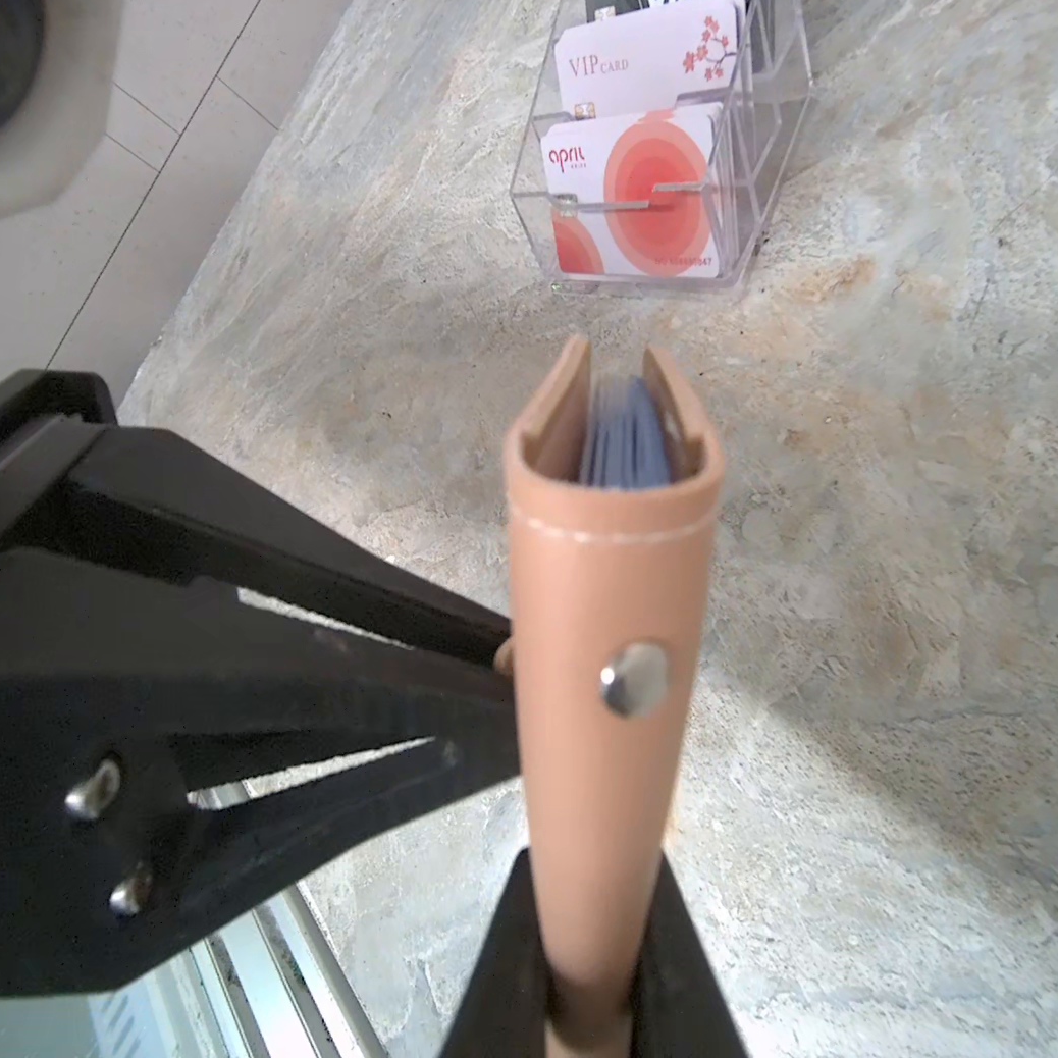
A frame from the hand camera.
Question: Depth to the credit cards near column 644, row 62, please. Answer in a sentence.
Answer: Seen from the camera, the credit cards near column 644, row 62 lies at a depth of 27.7 centimeters.

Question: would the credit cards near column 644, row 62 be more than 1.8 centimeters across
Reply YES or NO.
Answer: YES.

